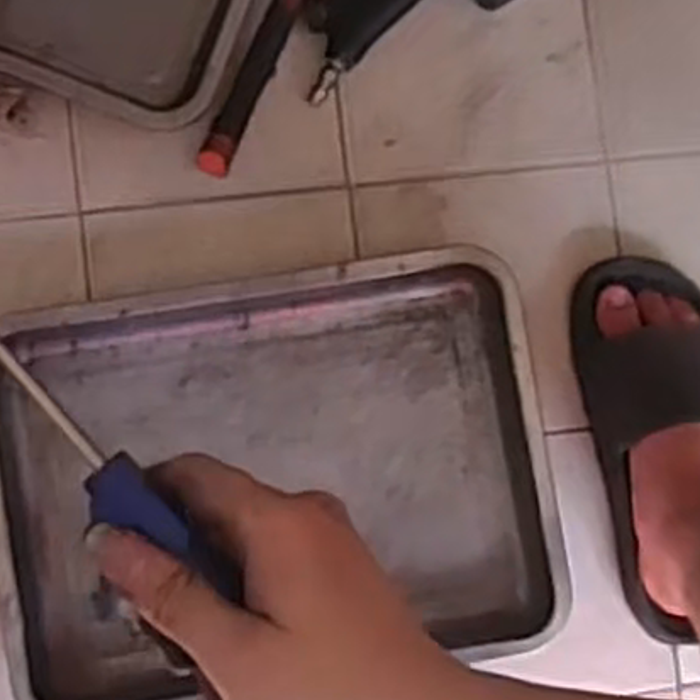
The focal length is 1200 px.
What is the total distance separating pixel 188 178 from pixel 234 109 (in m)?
0.06

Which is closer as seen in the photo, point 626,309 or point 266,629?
point 266,629

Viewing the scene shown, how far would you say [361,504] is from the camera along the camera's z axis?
0.91 m

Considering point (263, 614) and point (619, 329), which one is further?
point (619, 329)

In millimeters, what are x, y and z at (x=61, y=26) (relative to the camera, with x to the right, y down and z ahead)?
(-214, -240, 890)

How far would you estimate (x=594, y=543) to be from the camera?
898mm

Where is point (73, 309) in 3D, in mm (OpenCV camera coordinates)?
(-197, -29, 848)

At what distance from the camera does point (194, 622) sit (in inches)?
14.44

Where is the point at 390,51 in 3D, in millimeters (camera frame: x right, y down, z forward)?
(31, -227, 923)

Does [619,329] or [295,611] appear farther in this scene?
[619,329]

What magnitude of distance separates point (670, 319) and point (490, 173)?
0.17 metres

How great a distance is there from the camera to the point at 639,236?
3.140 feet

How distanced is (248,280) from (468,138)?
0.21m

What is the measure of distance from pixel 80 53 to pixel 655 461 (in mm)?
514

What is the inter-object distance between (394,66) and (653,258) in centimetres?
25.3

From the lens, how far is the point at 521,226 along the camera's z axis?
3.057ft

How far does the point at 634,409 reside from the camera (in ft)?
2.92

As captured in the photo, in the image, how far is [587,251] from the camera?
37.05 inches

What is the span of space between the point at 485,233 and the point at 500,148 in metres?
0.07

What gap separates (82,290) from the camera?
2.909ft

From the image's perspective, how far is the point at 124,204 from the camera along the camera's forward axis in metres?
0.89
